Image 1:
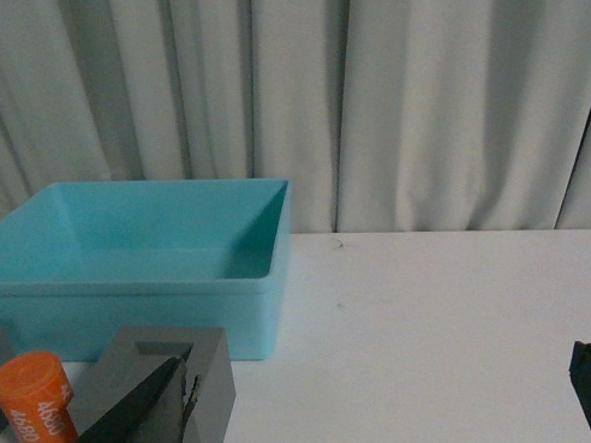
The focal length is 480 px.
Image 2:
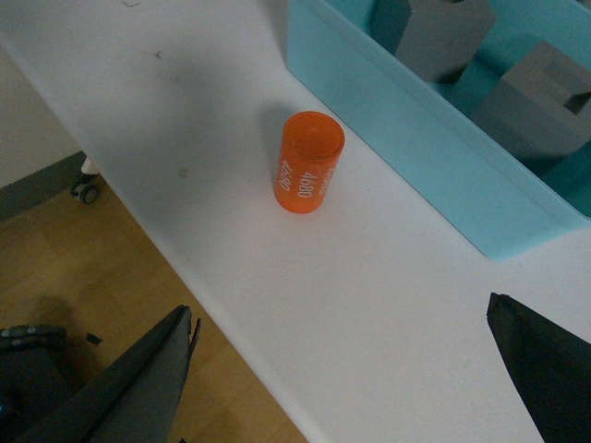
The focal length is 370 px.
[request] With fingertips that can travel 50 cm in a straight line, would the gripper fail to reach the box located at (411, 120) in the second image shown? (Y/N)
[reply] N
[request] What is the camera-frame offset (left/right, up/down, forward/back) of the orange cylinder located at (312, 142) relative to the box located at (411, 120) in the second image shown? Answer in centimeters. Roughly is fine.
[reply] 8 left, 3 down, 4 back
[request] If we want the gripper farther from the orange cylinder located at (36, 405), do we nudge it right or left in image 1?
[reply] right
